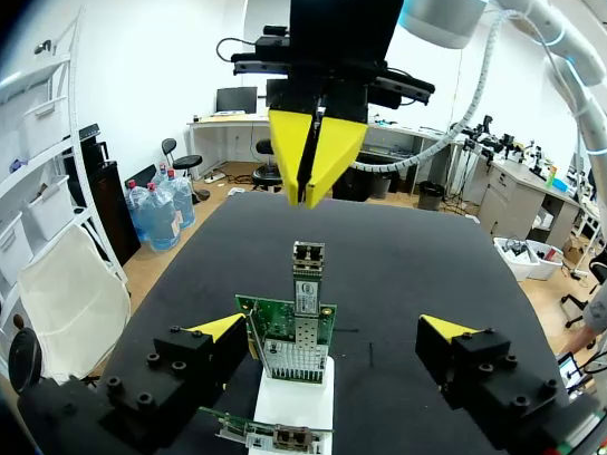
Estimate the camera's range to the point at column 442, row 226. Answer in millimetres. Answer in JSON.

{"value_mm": 497}

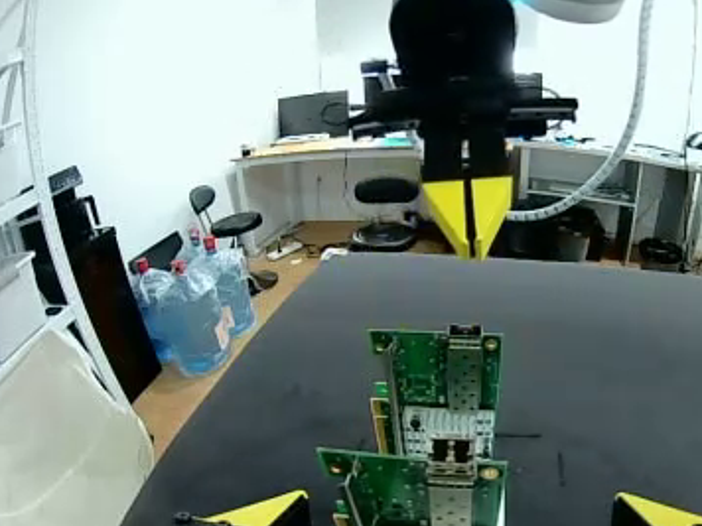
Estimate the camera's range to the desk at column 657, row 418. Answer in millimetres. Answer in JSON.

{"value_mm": 275}

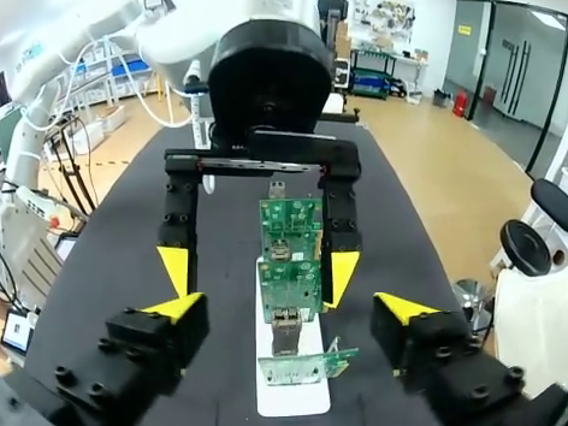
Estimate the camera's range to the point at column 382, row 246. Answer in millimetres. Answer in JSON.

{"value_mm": 396}

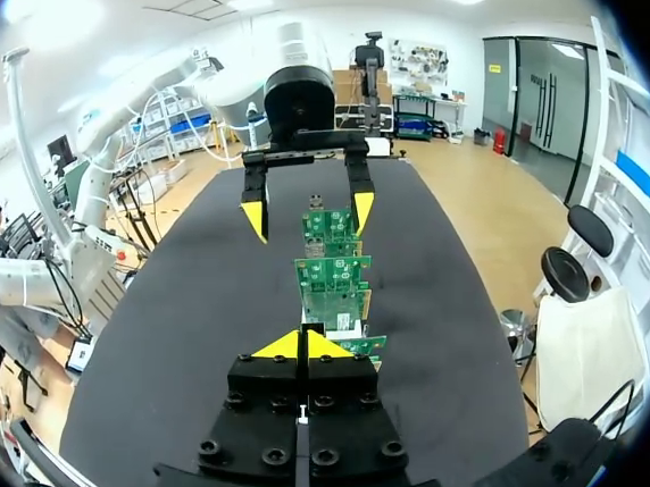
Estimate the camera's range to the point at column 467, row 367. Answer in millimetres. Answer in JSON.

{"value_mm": 238}

